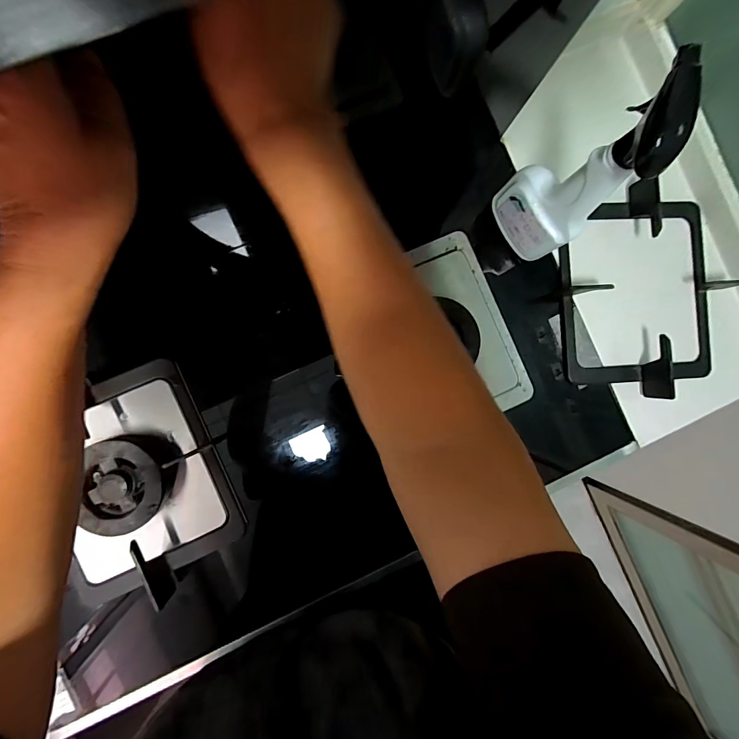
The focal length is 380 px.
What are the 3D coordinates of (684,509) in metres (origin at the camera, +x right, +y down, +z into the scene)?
(0.887, 0.391, 1.082)

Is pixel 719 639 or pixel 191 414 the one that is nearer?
pixel 191 414

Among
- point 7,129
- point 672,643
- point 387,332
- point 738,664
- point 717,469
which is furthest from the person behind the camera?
point 672,643

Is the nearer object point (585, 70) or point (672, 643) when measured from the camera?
point (585, 70)

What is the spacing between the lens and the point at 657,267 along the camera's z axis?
0.554 metres

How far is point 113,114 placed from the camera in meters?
0.190

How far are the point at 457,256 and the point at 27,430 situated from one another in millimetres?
503

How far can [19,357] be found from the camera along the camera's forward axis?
0.187 meters

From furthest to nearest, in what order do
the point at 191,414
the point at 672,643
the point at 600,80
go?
the point at 672,643 > the point at 600,80 > the point at 191,414

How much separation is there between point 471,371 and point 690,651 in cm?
166.0

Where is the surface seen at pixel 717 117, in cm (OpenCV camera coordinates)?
(48.6, -35.3, 52.0)

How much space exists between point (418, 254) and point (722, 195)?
45.9cm

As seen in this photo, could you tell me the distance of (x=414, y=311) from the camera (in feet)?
0.823

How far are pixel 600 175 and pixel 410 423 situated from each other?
0.325 m

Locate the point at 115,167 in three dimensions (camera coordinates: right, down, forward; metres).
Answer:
(-0.128, -0.102, 0.188)

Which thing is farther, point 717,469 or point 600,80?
point 717,469

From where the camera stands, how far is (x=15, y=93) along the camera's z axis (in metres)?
0.156

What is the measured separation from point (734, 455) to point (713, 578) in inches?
16.04

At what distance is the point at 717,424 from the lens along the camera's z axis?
0.950 metres

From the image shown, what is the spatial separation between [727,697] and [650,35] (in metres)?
1.725

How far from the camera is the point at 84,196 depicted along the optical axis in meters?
0.179

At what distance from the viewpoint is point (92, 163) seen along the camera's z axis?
179 millimetres

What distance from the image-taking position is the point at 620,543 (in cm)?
144.8
